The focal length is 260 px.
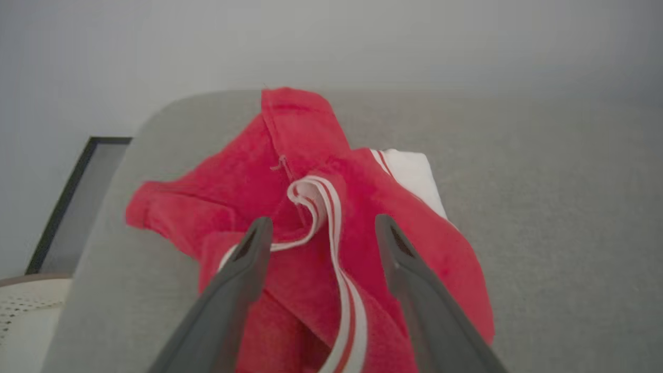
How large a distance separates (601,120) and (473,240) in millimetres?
267

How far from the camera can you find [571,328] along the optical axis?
181 mm

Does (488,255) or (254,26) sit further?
(254,26)

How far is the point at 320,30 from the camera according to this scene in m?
0.41

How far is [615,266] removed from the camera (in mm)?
205

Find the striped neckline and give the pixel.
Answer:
(320,198)

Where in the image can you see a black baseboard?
(62,208)

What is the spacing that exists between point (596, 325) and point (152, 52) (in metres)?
0.68

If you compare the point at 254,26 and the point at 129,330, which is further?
the point at 254,26

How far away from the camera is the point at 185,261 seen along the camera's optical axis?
22.3 cm

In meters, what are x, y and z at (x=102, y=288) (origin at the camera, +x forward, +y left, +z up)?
(0.218, 0.205, -0.091)

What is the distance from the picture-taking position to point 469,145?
11.20 inches

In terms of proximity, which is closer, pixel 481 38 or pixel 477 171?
pixel 477 171

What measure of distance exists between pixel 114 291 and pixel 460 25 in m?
0.53

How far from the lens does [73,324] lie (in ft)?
0.67

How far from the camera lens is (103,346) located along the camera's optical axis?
0.628ft

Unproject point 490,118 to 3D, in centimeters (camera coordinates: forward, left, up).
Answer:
(31.0, -18.9, 8.1)

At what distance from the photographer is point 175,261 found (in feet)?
0.73

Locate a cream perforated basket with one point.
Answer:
(16, 314)

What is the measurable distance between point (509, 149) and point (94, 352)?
432mm
